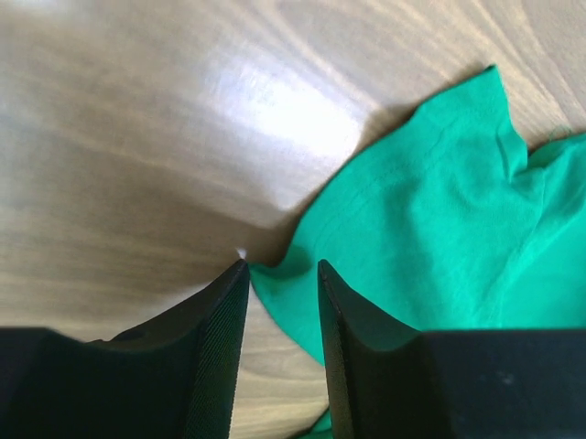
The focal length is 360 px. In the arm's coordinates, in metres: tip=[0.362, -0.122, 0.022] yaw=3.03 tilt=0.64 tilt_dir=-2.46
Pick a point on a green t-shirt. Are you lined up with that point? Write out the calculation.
Green t-shirt: at (456, 230)
Spot straight below the gripper: (272, 260)
Offset right in the picture ≈ 0.094 m
Offset up in the picture ≈ 0.000 m
Picture right, in the arm's axes = (cos(yaw), sin(yaw)) = (cos(3.03), sin(3.03)) = (-0.994, 0.111)
Picture up, in the arm's axes = (-sin(yaw), cos(yaw)) = (-0.111, -0.994)
Move = offset right × picture right + offset up × picture up = 0.094 × (-0.994, 0.111) + 0.000 × (-0.111, -0.994) = (-0.093, 0.010) m
Target = tip + move = (0.362, -0.122) + (-0.093, 0.010) = (0.269, -0.112) m
Distance to move = √((-0.093)² + 0.010²) = 0.094 m
Lined up (within 0.02 m)? 0.094 ≥ 0.02, so no
